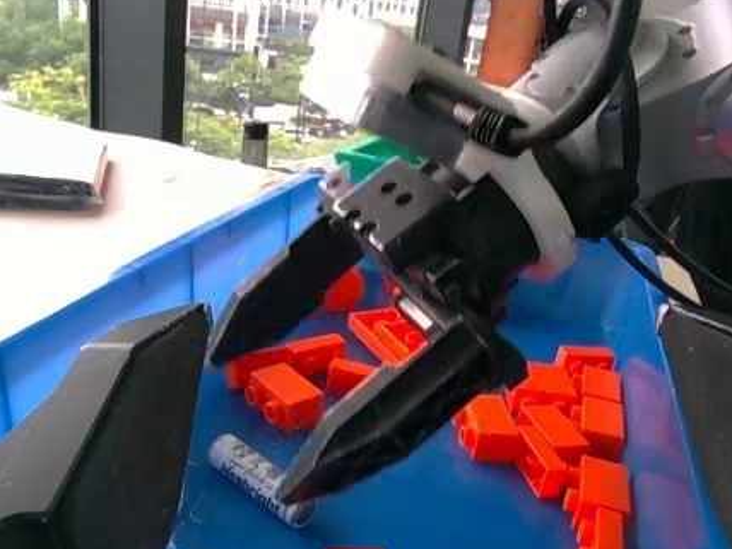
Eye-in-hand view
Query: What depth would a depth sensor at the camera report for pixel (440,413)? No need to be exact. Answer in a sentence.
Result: Pixel (440,413) sits about 201 mm away.
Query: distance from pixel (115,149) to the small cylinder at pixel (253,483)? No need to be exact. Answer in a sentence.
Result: It's about 582 mm.
